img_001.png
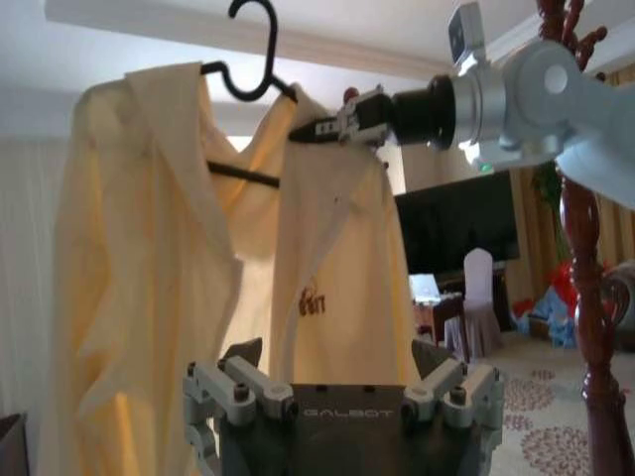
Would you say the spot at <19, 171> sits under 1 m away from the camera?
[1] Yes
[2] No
[2]
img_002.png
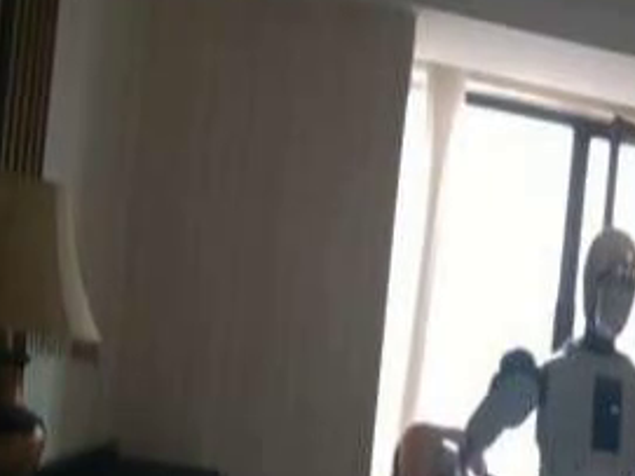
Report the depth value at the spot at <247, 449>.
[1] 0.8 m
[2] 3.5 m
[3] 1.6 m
[2]
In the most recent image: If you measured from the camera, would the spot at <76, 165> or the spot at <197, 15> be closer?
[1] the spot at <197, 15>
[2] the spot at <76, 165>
[2]
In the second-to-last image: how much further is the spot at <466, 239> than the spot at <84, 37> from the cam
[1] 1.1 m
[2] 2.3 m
[2]
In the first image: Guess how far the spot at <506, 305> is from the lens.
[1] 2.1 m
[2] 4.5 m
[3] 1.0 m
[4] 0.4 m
[2]
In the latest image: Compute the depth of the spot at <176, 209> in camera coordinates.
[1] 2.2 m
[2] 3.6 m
[2]
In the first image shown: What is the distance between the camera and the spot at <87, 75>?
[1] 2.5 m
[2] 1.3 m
[1]
